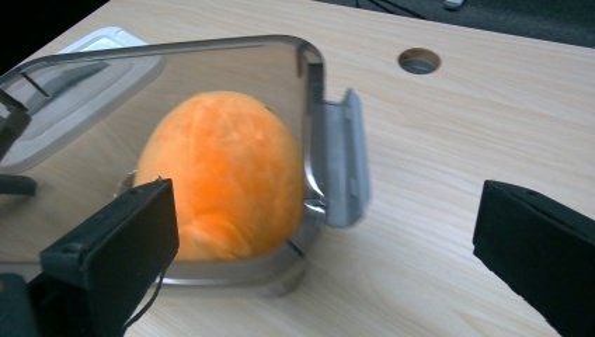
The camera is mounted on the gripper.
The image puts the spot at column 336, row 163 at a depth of one hundred sixty-two millimetres.
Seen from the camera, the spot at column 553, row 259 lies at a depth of sixty-four millimetres.
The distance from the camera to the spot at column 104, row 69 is two hundred thirty-six millimetres.
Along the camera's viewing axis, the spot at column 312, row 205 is one hundred thirty-six millimetres out.
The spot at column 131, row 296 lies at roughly sixty-five millimetres from the camera.
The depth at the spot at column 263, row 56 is two hundred fourteen millimetres.
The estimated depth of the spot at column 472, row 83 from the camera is three hundred thirty-seven millimetres.
